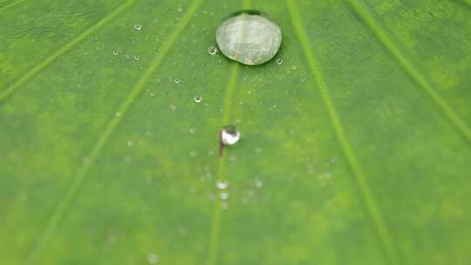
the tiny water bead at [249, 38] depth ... 148 mm
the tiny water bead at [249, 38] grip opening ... 11 mm
